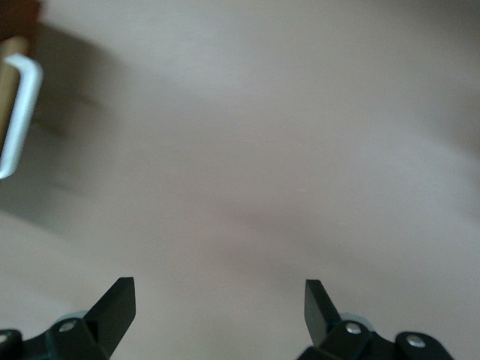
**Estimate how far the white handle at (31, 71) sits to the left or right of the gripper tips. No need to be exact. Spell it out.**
left: two hundred fifty-eight millimetres

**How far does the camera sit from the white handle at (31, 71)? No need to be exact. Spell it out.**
three hundred seventy millimetres

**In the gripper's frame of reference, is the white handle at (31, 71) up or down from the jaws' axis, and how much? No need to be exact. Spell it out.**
up: one hundred seventy-six millimetres

